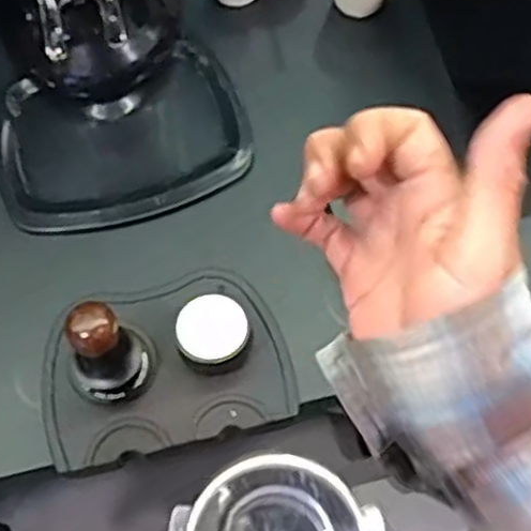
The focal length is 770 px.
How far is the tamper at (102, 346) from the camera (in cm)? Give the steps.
Opposite edges: (103, 302), (103, 404)
True size ≈ 8.0 cm
Apparent size = 404 − 302 = 102 px
Depth = focal length × true size ÷ apparent size = 770 × 8.0 ÷ 102 = 60.4 cm
